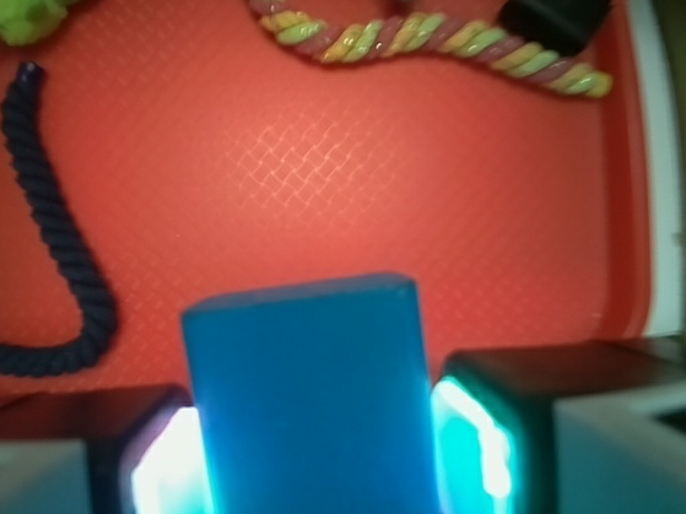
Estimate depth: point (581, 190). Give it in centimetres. Around 22.7 cm.
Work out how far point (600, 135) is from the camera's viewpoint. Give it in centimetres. Around 22.6 cm.
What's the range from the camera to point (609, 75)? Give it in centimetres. Around 21.8 cm.
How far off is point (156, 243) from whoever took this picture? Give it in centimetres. Around 20.8 cm.
